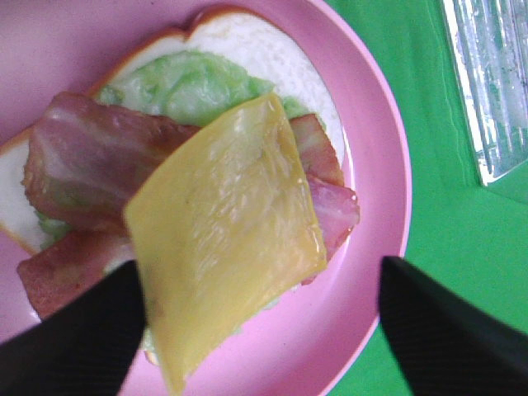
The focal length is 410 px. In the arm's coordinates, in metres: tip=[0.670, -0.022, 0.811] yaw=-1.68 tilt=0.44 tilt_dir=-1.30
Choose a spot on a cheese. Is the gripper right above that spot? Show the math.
Cheese: at (228, 239)
Going straight down, the gripper lands at: (230, 254)
Offset right in the picture ~ -0.001 m
Offset up in the picture ~ 0.006 m
Picture right, in the arm's axes = (cos(yaw), sin(yaw)) = (cos(-1.68), sin(-1.68)) = (-0.109, -0.994)
Picture up, in the arm's axes = (-sin(yaw), cos(yaw)) = (0.994, -0.109)
Move = offset right * picture right + offset up * picture up = -0.001 * (-0.109, -0.994) + 0.006 * (0.994, -0.109) = (0.006, 0.000) m
Target = tip + move = (0.670, -0.022) + (0.006, 0.000) = (0.676, -0.022) m
Distance to move = sqrt(0.006**2 + 0.000**2) = 0.006 m
Lined up (within 0.02 m)? 0.006 < 0.02, so yes
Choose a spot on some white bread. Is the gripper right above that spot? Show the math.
White bread: at (260, 50)
Going straight down, the gripper lands at: (230, 254)
Offset right in the picture ~ 0.021 m
Offset up in the picture ~ 0.073 m
Picture right, in the arm's axes = (cos(yaw), sin(yaw)) = (cos(-1.68), sin(-1.68)) = (-0.109, -0.994)
Picture up, in the arm's axes = (-sin(yaw), cos(yaw)) = (0.994, -0.109)
Move = offset right * picture right + offset up * picture up = 0.021 * (-0.109, -0.994) + 0.073 * (0.994, -0.109) = (0.070, -0.029) m
Target = tip + move = (0.670, -0.022) + (0.070, -0.029) = (0.740, -0.051) m
Distance to move = sqrt(0.070**2 + (-0.029)**2) = 0.076 m
Lined up (within 0.02 m)? 0.076 >= 0.02, so no
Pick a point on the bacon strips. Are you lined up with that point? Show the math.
Bacon strips: at (91, 161)
Going straight down, the gripper lands at: (230, 254)
Offset right in the picture ~ -0.043 m
Offset up in the picture ~ 0.034 m
Picture right, in the arm's axes = (cos(yaw), sin(yaw)) = (cos(-1.68), sin(-1.68)) = (-0.109, -0.994)
Picture up, in the arm's axes = (-sin(yaw), cos(yaw)) = (0.994, -0.109)
Move = offset right * picture right + offset up * picture up = -0.043 * (-0.109, -0.994) + 0.034 * (0.994, -0.109) = (0.038, 0.039) m
Target = tip + move = (0.670, -0.022) + (0.038, 0.039) = (0.708, 0.017) m
Distance to move = sqrt(0.038**2 + 0.039**2) = 0.054 m
Lined up (within 0.02 m)? 0.054 >= 0.02, so no
